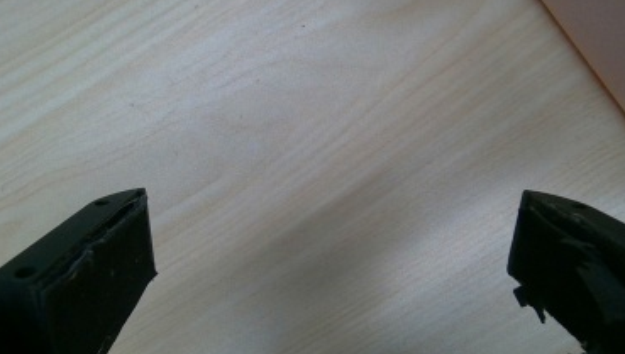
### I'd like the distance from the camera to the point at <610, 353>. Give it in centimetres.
6.2 centimetres.

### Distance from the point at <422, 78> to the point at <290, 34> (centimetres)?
Around 5.5 centimetres.

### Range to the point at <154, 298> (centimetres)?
It's about 14.4 centimetres away.

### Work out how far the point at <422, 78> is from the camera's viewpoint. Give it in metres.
Approximately 0.145 metres.

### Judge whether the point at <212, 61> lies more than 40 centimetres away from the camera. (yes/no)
no

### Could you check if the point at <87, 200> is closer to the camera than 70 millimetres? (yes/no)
no

